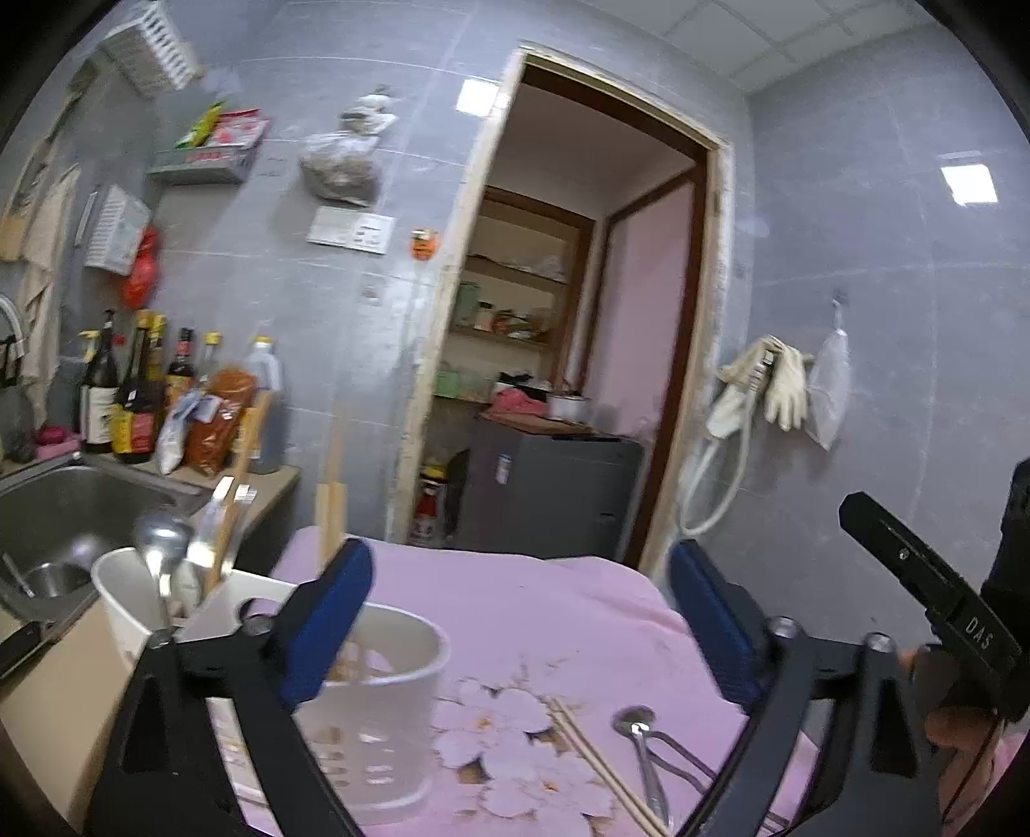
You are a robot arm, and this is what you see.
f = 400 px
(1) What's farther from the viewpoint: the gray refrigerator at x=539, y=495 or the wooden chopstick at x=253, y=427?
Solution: The gray refrigerator, I'd say.
